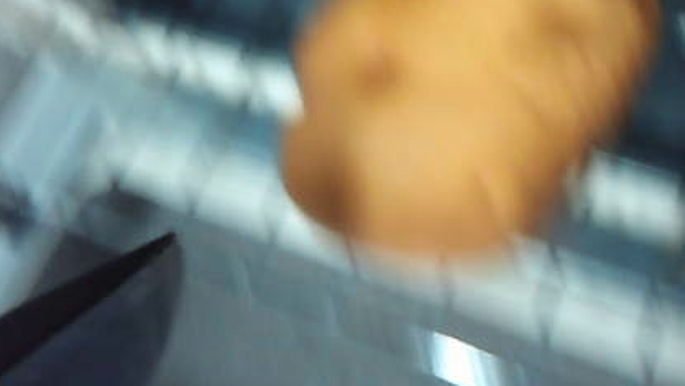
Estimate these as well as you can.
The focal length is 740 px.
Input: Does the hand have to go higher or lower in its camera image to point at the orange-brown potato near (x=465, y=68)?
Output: Up.
